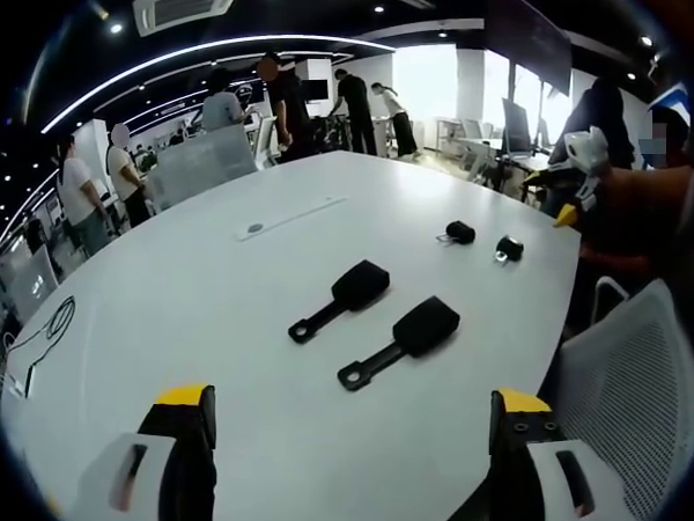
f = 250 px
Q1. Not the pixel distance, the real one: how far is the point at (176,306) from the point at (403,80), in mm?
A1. Just about 5164mm.

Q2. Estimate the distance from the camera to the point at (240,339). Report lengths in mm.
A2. Maybe 290mm.

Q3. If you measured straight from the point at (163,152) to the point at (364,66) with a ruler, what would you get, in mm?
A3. Around 5160mm, point to point.

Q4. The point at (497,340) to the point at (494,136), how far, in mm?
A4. About 4255mm.

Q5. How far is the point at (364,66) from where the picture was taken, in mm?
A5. Roughly 4113mm.

